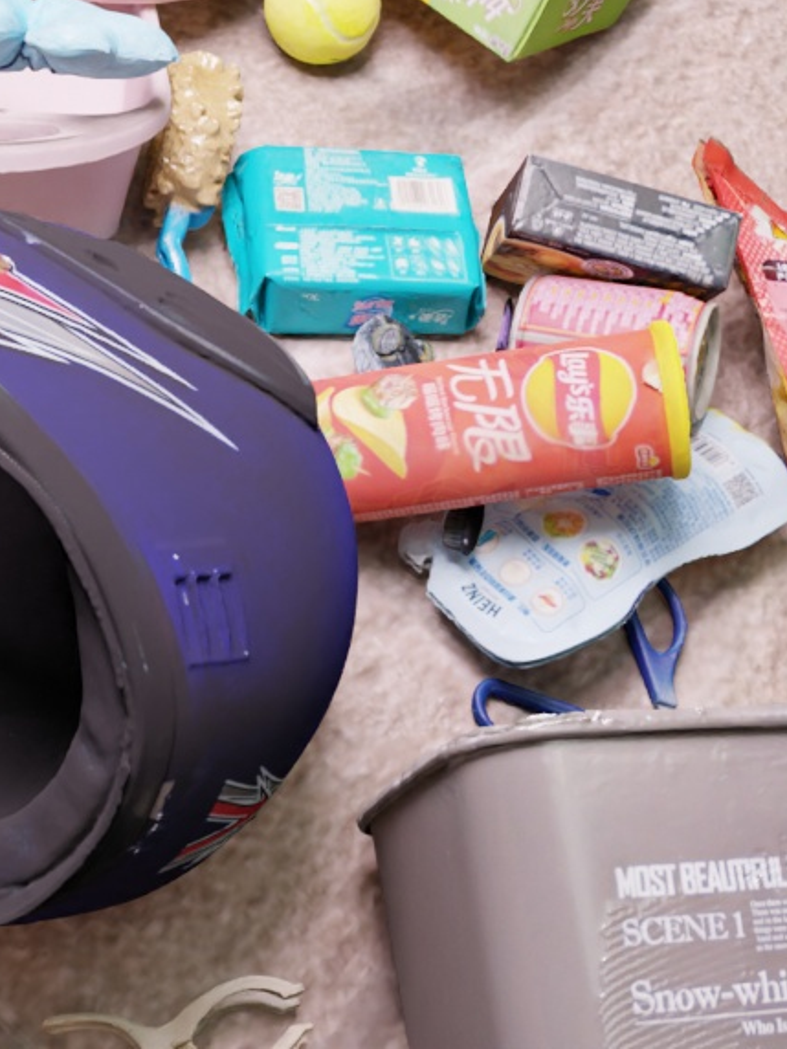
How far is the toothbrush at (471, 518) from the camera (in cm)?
83.3
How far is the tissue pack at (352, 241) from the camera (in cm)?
87.1
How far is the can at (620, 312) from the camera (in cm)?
84.1
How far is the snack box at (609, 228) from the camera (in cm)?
88.1
